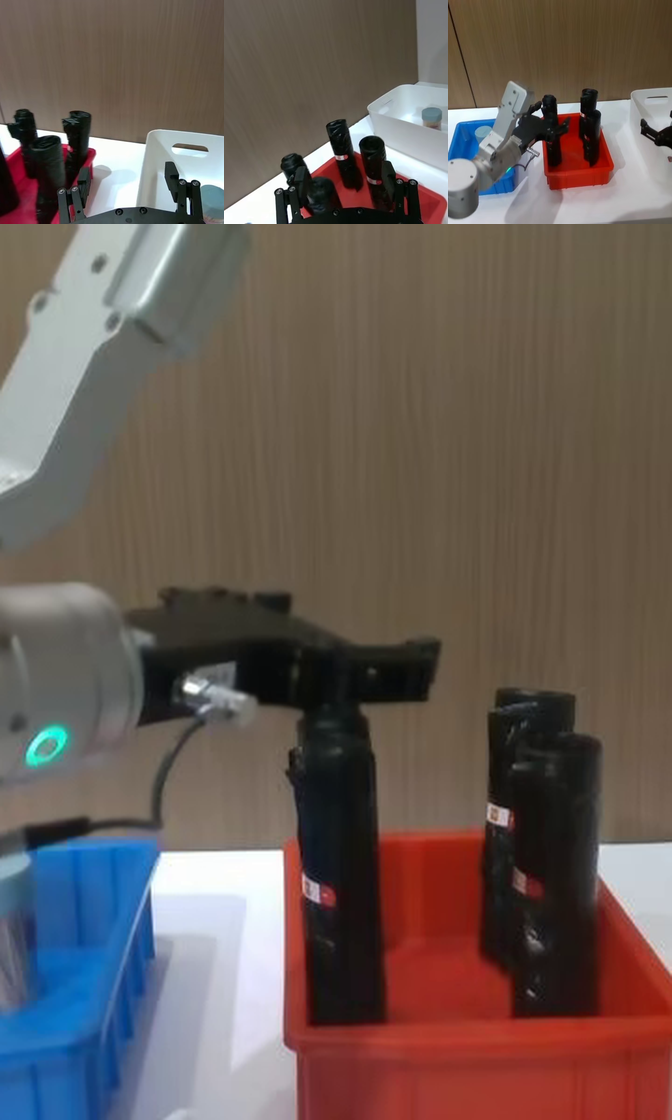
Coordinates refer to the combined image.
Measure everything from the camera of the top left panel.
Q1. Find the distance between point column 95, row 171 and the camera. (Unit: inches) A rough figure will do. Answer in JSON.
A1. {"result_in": 18}

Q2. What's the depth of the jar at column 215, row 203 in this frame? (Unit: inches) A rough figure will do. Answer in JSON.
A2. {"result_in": 10}

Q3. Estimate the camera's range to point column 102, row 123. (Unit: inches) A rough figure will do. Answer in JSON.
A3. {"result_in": 23}

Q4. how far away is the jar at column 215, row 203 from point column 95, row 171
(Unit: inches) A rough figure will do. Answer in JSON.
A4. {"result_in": 11}

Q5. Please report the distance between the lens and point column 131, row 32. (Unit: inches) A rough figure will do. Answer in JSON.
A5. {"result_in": 18}

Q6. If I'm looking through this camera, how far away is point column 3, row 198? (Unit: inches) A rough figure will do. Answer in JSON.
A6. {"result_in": 13}

